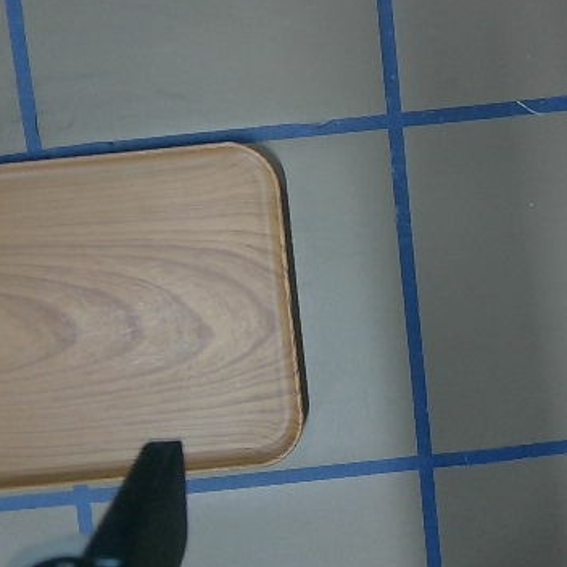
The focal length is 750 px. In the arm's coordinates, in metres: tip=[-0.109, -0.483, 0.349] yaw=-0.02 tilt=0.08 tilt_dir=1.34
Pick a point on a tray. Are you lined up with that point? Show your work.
Tray: pixel (53, 316)
Spot straight below the gripper: (363, 254)
Gap right in the picture ≈ -0.213 m
Gap up in the picture ≈ -0.038 m
Picture right, in the arm's axes = (cos(yaw), sin(yaw)) = (cos(-0.02), sin(-0.02)) = (1.000, -0.020)
Picture up, in the arm's axes = (-sin(yaw), cos(yaw)) = (0.020, 1.000)
Move = gap right × picture right + gap up × picture up = -0.213 × (1.000, -0.020) + (-0.038) × (0.020, 1.000) = (-0.214, -0.034) m
Target = tip + move = (-0.109, -0.483) + (-0.214, -0.034) = (-0.323, -0.517) m
Length of the move = √((-0.214)² + (-0.034)²) = 0.217 m
Lined up (within 0.02 m)? 0.217 ≥ 0.02, so no
